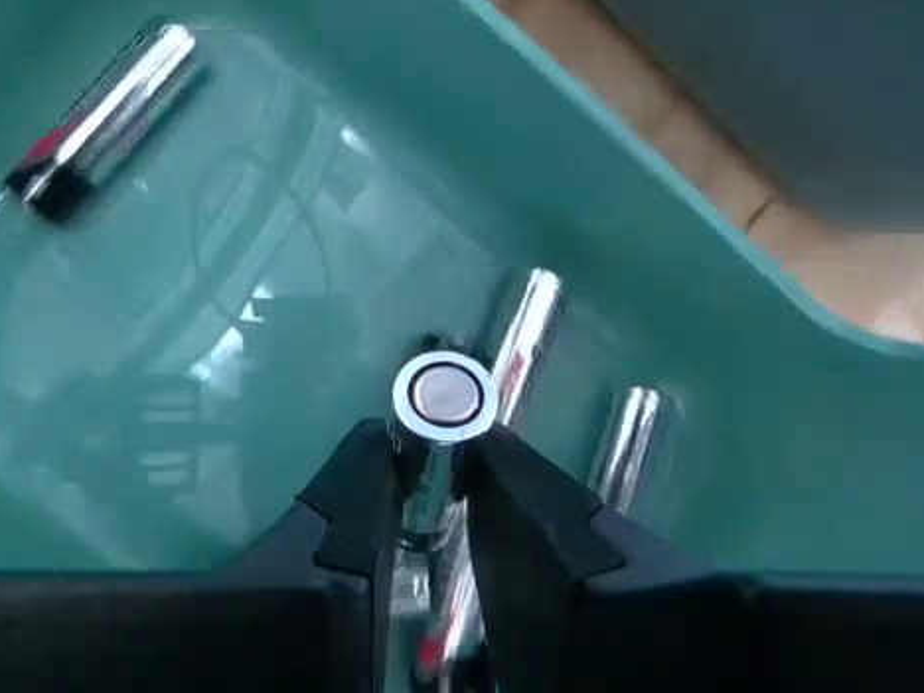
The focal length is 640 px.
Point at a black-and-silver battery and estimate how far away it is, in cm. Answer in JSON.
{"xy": [74, 158], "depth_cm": 13.2}
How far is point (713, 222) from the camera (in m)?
0.109
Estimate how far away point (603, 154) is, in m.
0.112
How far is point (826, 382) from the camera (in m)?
0.118
